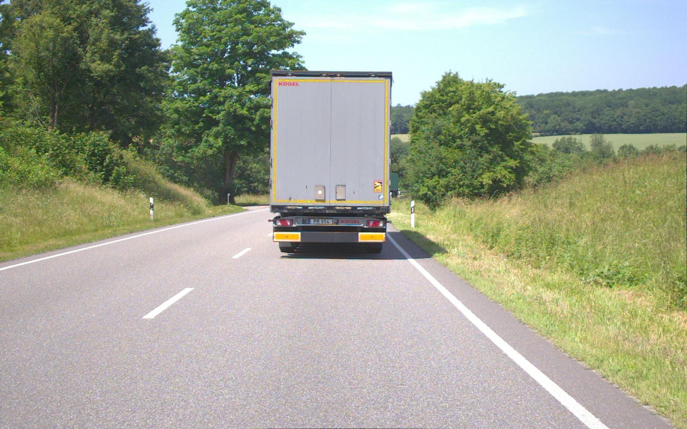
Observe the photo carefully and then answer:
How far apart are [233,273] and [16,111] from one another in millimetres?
42600

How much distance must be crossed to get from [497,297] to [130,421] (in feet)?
32.0

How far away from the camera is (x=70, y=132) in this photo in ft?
190

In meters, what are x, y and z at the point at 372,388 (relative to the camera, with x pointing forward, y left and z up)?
(9.39, -0.24, -1.36)

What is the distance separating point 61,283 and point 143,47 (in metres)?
50.5

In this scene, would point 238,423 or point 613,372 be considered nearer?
point 238,423

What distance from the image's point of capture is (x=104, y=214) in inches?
1681

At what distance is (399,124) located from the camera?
24590mm

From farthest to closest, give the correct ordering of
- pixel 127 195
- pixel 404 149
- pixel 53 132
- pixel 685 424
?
pixel 53 132 → pixel 127 195 → pixel 404 149 → pixel 685 424

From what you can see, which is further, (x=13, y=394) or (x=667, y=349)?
(x=667, y=349)

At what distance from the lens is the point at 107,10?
217 ft

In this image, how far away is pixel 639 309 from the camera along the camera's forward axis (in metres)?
15.3

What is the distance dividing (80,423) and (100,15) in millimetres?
64216

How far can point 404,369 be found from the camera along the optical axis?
406 inches

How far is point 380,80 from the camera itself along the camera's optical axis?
24841 millimetres

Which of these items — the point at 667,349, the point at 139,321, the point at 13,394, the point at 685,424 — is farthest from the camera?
the point at 139,321

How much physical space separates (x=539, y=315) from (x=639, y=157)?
27731 millimetres

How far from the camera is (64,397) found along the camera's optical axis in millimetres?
8789

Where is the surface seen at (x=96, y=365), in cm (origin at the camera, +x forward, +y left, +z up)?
(1040, 207, -131)

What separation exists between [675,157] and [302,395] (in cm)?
3135

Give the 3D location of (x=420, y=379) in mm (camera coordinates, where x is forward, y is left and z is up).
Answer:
(9760, -632, -1343)

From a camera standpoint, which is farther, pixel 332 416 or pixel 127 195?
pixel 127 195

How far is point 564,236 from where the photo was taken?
2516 cm
